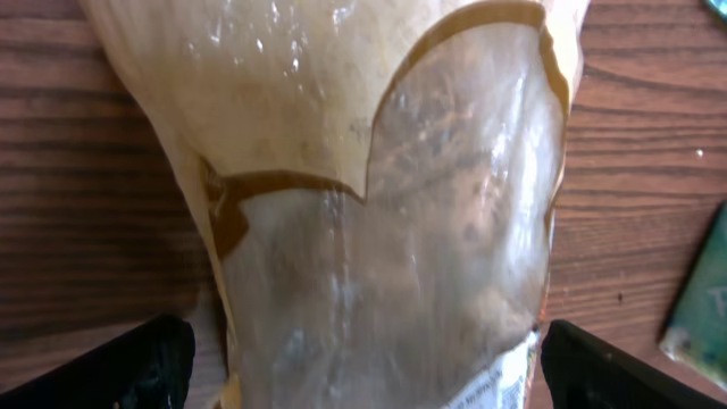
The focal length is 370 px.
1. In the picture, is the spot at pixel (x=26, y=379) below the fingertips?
Yes.
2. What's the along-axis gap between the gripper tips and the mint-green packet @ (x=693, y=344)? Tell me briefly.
About 4.4 cm along the axis.
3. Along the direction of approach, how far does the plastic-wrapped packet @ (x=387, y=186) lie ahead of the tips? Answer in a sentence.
That'd be 0.6 cm.
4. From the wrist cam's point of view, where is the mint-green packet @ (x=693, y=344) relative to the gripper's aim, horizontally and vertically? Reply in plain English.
14.1 cm to the right and 5.0 cm down in the end effector's frame.
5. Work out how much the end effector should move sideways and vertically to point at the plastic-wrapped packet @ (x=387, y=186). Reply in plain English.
0.6 cm to the right and 3.9 cm up, then it's aligned.
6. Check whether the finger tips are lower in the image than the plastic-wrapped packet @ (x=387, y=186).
Yes.
